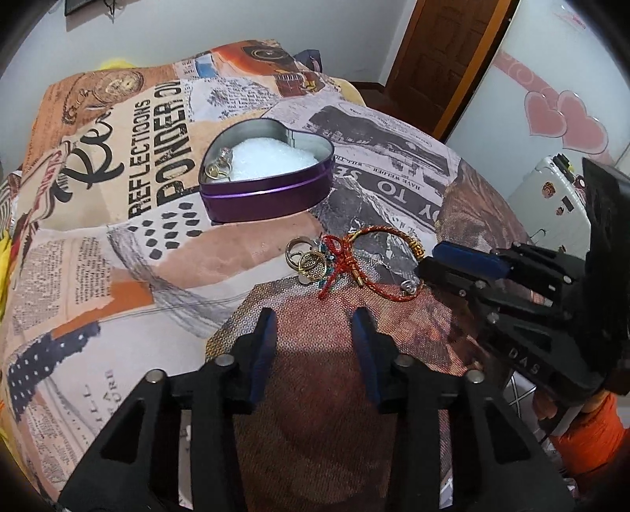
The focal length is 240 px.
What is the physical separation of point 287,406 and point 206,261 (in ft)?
0.321

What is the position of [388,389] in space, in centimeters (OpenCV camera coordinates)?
(2.3, 4.3, 6.6)

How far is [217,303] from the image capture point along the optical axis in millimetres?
127

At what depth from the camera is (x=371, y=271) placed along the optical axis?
0.154 meters

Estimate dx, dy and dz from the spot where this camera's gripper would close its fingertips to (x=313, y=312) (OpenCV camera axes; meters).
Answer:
(-0.001, -0.002, 0.003)

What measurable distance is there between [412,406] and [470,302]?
8.5 cm

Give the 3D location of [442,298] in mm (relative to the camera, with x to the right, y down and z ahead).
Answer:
(86, 30, 147)

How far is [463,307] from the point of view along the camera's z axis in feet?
0.465

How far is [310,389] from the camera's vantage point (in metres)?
0.106

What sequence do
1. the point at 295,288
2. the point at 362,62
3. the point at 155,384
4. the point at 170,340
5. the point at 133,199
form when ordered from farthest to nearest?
the point at 362,62, the point at 133,199, the point at 295,288, the point at 170,340, the point at 155,384

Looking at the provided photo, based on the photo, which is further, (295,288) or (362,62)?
(362,62)

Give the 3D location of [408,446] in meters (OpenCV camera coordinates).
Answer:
(0.022, 0.046, 0.042)

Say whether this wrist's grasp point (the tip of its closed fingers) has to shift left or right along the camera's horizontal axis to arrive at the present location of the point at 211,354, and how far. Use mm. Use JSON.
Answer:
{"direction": "left", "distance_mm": 51}

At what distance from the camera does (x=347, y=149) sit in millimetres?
223

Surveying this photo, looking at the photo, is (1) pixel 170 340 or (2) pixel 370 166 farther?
(2) pixel 370 166

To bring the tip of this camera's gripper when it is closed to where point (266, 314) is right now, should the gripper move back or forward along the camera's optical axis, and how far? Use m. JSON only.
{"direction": "back", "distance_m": 0.020}

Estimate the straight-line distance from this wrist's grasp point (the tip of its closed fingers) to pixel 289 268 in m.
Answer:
0.036

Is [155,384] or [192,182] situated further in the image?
[192,182]

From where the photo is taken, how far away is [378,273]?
0.155m

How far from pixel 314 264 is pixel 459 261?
103 millimetres

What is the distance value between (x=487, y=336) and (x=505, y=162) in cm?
112.9

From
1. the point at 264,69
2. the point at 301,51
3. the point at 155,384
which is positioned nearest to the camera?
the point at 155,384

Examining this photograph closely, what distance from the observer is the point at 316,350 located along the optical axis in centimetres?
12.0

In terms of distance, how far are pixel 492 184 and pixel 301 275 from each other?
117.4cm

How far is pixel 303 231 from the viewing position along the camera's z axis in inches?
6.43

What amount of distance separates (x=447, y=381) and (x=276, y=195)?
13.6 cm

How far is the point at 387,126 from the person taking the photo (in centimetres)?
26.9
